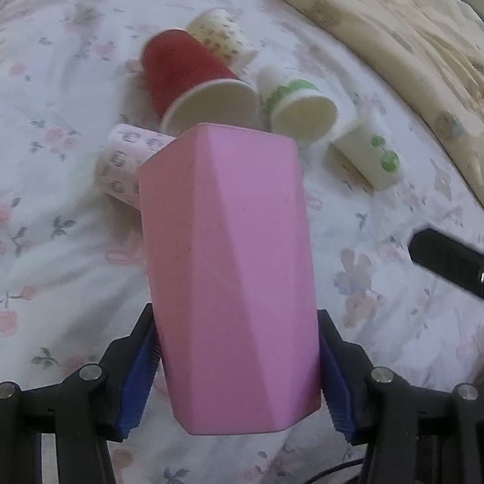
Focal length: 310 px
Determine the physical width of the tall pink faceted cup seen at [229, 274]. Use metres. 0.051
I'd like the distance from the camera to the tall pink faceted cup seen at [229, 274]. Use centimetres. 8.3
